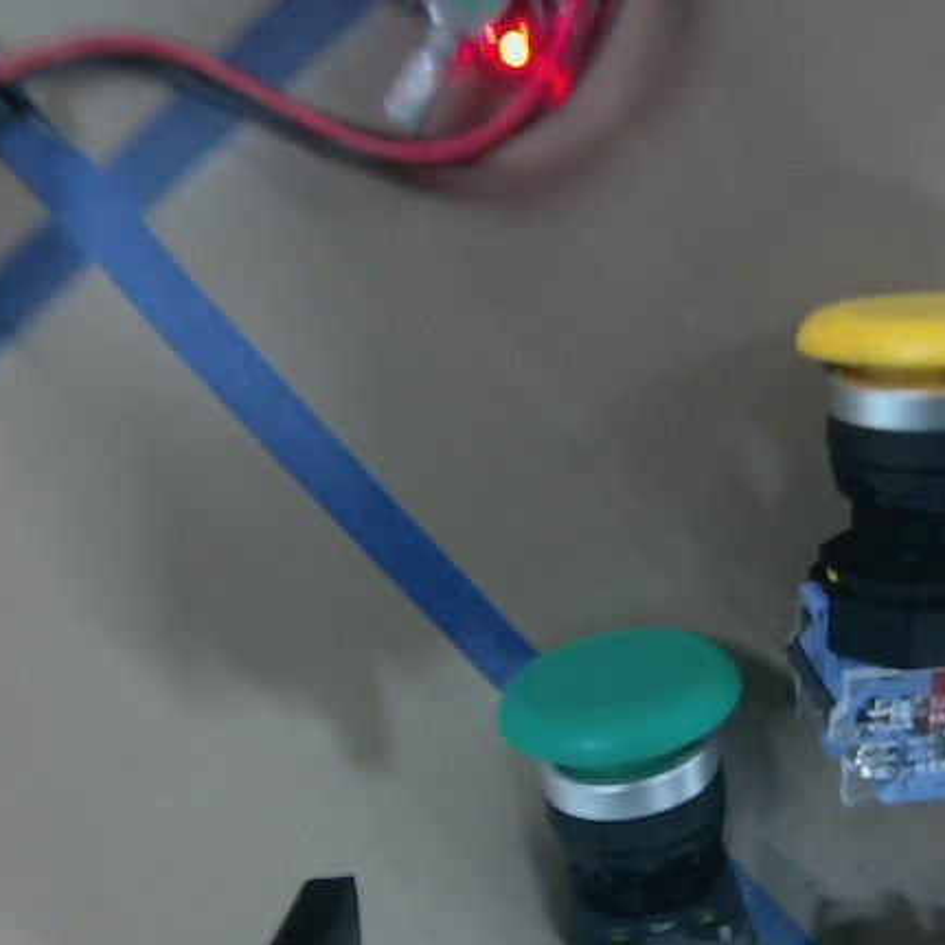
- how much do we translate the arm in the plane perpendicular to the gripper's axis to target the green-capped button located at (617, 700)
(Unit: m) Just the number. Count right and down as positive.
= [-0.007, -0.033]
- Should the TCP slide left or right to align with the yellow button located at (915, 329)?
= right
